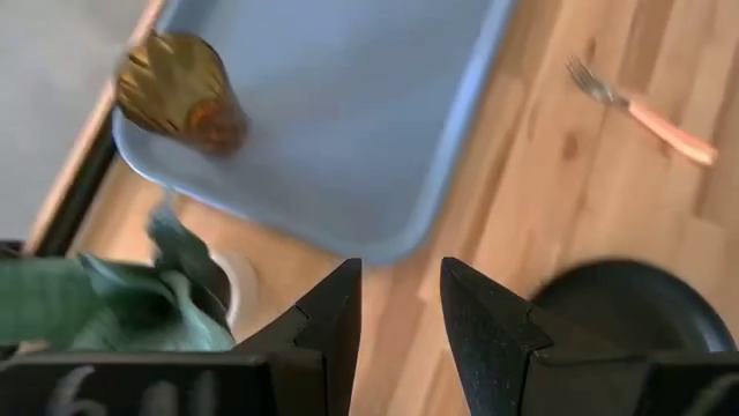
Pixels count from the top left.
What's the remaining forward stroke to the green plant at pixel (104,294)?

9.5 centimeters

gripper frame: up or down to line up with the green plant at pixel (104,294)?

down

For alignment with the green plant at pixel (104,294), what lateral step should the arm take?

17.2 centimeters left

